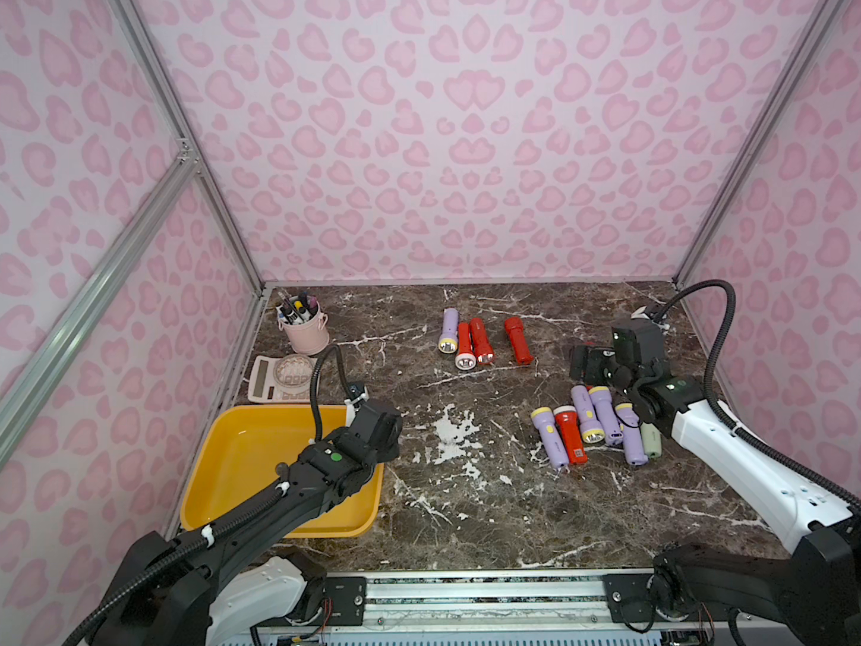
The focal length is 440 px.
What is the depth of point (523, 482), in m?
0.881
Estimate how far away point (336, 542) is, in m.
0.813
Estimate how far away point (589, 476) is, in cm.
88.8
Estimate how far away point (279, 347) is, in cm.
109.9
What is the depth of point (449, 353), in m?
1.074
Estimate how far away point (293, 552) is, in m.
0.682
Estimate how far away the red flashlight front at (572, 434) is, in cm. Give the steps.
Opposite edges: (562, 405), (581, 464)
Physical size ≈ 12.0 cm
Size in pixels = sqrt((581 - 562)^2 + (464 - 405)^2) = 62 px
Depth = focal length * physical size / size in pixels = 440 * 12.0 / 62 = 85.2 cm
